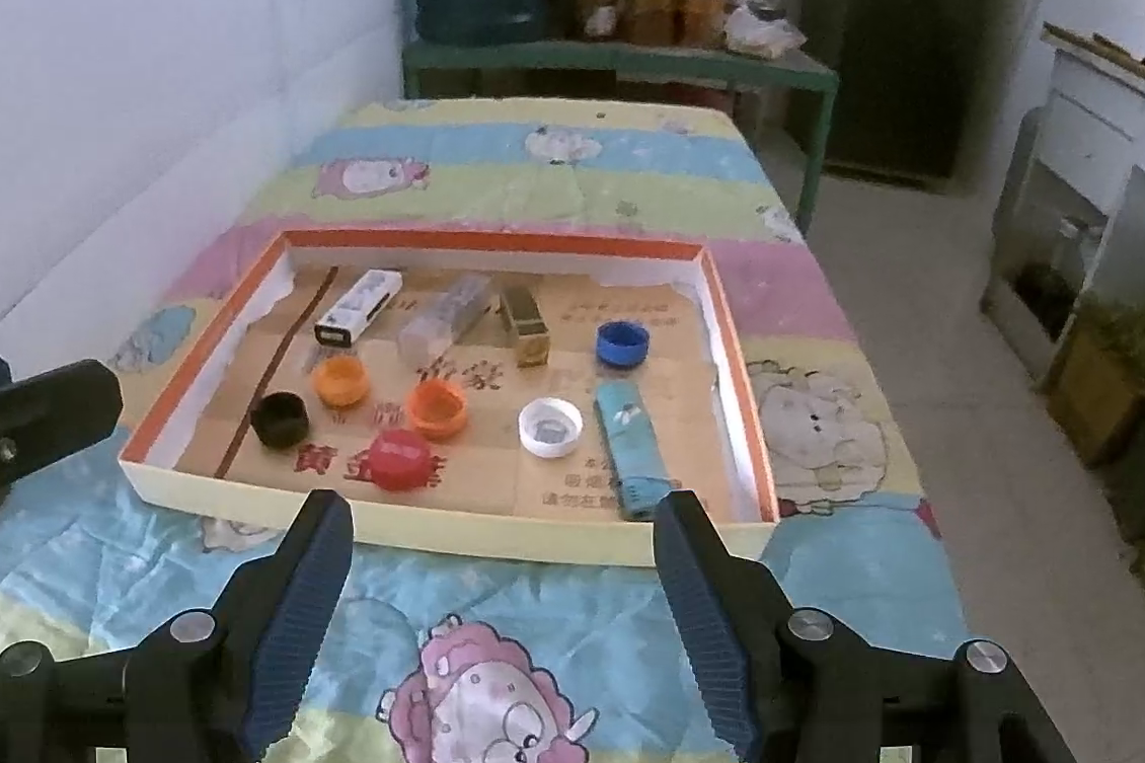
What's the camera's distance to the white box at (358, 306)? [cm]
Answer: About 37.7 cm.
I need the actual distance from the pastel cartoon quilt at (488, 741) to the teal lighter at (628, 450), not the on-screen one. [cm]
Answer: Estimated: 14.8 cm.
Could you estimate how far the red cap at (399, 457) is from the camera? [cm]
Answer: Around 28.7 cm.
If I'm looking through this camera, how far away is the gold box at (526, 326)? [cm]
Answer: Roughly 34.8 cm from the viewpoint.
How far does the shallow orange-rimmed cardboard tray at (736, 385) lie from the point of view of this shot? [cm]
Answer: The shallow orange-rimmed cardboard tray at (736, 385) sits about 30.6 cm away.
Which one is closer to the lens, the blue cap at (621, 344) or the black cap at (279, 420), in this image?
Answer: The nearer one is the black cap.
